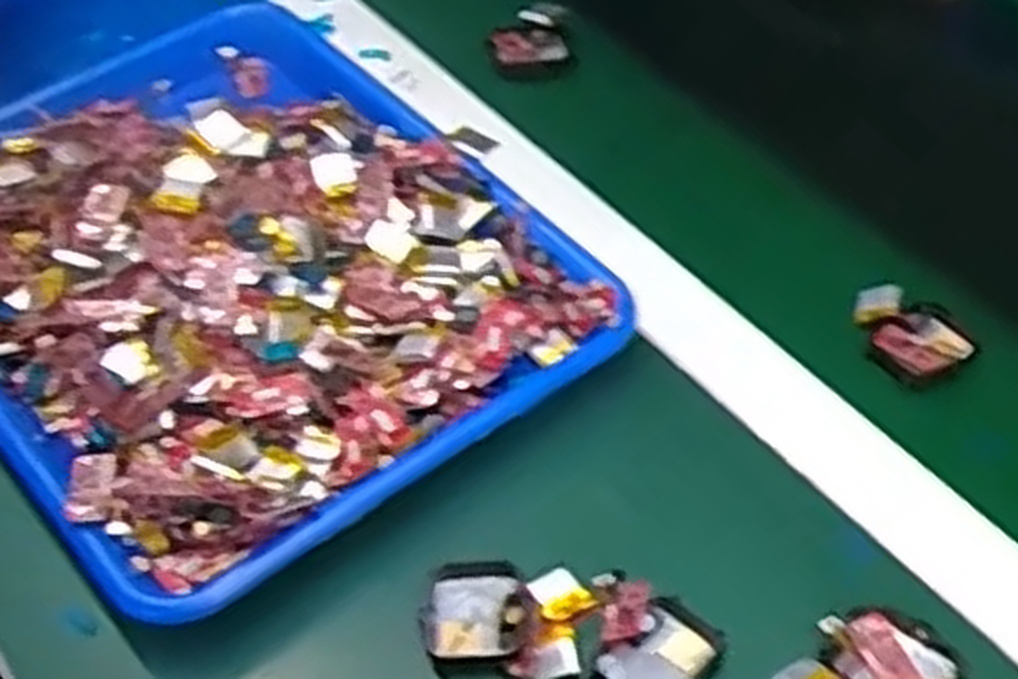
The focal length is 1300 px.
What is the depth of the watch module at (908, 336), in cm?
59.4
